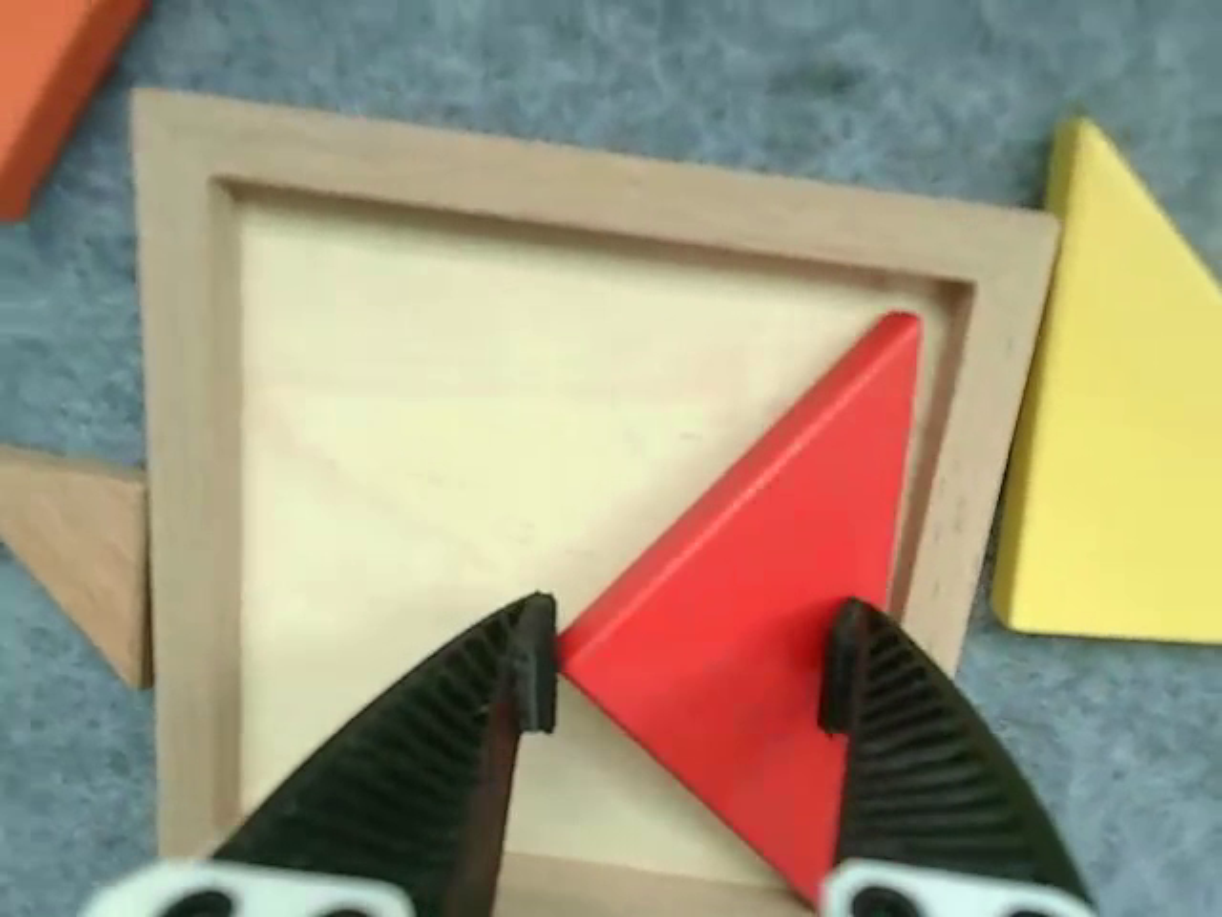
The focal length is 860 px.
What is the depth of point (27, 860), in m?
0.155
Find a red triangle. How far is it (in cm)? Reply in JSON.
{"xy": [697, 650], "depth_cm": 12.3}
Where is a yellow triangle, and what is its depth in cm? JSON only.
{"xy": [1114, 488], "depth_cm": 11.9}
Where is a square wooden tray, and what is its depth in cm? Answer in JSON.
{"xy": [451, 363], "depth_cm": 12.6}
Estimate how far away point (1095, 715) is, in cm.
13.5
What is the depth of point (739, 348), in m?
0.123
